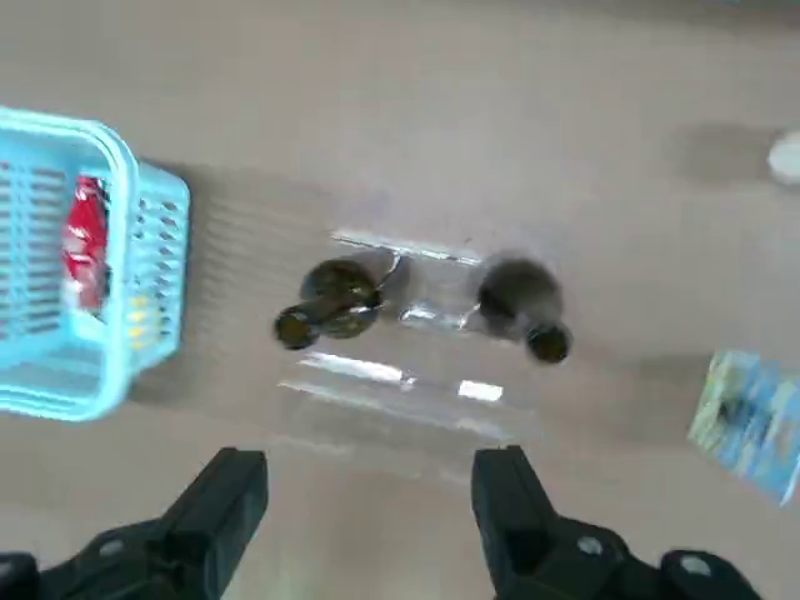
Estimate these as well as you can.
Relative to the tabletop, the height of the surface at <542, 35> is 0.0 cm.
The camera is 64.2 cm above the tabletop.
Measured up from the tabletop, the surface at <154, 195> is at 9.3 cm.
